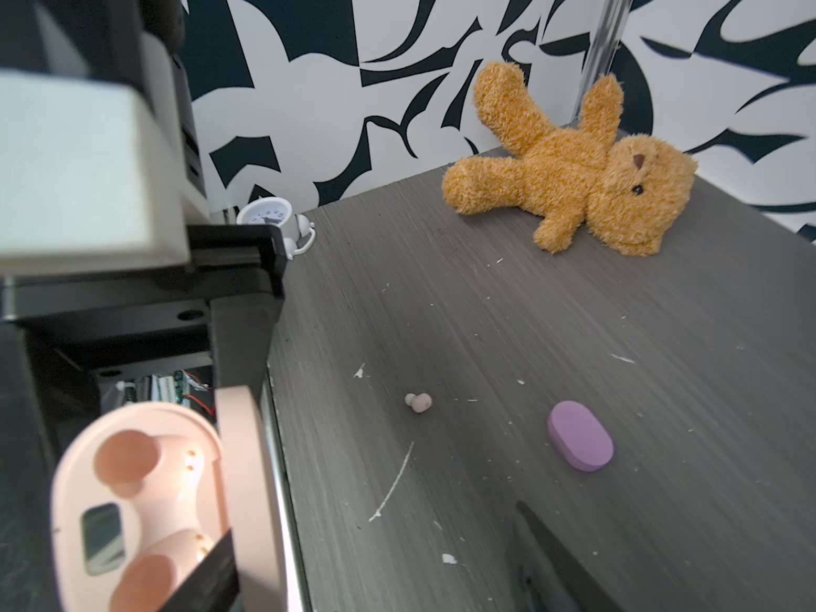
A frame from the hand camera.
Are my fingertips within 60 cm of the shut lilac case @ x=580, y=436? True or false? true
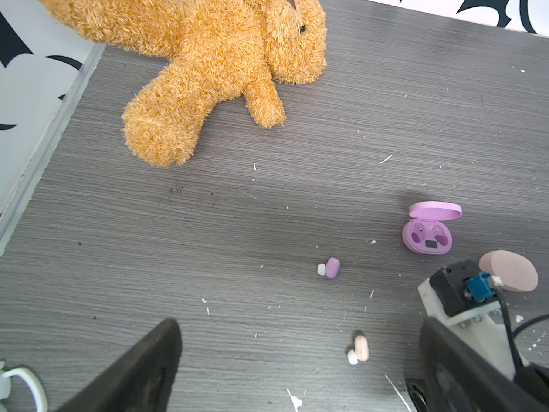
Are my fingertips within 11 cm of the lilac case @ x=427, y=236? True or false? false
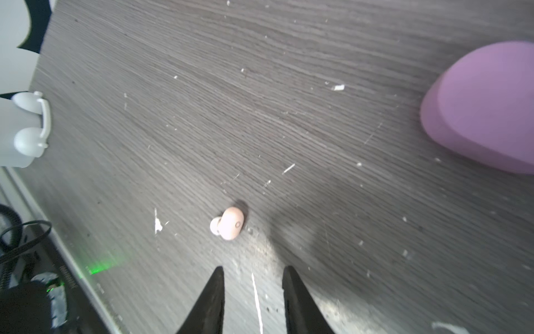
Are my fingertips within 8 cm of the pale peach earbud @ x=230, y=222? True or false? true
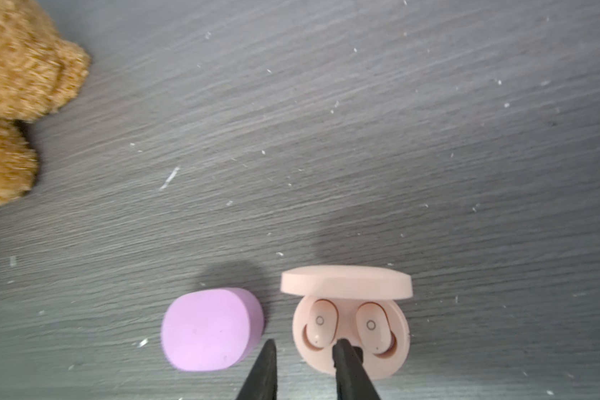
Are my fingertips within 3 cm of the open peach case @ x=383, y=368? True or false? false
